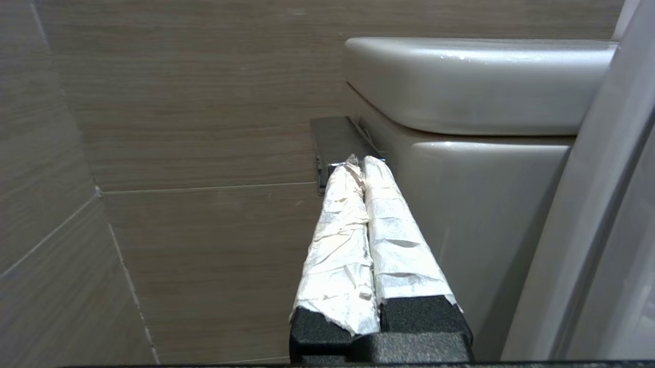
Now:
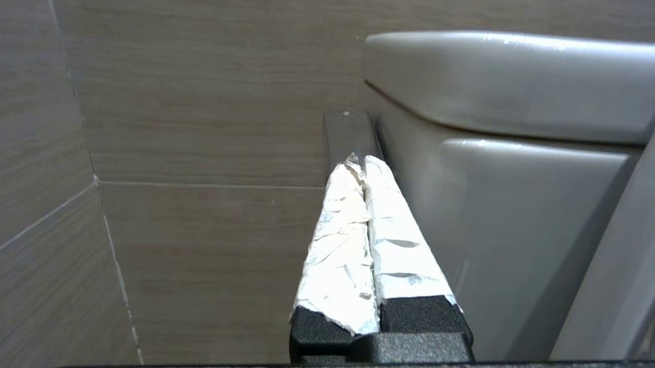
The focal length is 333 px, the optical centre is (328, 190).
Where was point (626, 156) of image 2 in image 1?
[567, 146]
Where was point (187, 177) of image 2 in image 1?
[186, 181]
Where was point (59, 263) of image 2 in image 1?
[72, 273]
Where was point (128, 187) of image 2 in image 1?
[129, 196]
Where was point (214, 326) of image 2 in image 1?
[223, 321]
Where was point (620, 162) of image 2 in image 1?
[562, 151]
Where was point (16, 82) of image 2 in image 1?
[15, 105]
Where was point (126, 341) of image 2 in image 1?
[140, 342]
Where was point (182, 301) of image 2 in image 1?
[191, 299]
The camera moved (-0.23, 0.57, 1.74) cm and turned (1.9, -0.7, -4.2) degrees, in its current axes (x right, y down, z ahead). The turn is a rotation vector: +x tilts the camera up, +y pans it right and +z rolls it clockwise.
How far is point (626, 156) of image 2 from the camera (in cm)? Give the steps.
Same point in image 1: (567, 146)
Lens distortion: small
Without the rotation = (567, 146) rotated by (-1.9, 0.7, 4.2) degrees = (575, 175)
Disparity in x = 575 - 626 = -51 px
Pixels from centre = 575 - 328 = 247 px
Depth = (focal length × move right - pixels from centre × move ahead) / disparity = (333 × (-0.23) - 247 × 1.74) / (-51) = (-76.59 - 429.78) / (-51) = -506.37 / (-51) = 9.9 cm
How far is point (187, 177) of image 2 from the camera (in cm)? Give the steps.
Same point in image 1: (186, 181)
Lens distortion: small
Without the rotation = (186, 181) rotated by (-1.9, 0.7, 4.2) degrees = (192, 182)
Disparity in x = 192 - 187 = 5 px, too small to triangulate
Depth ≈ 38.0 cm
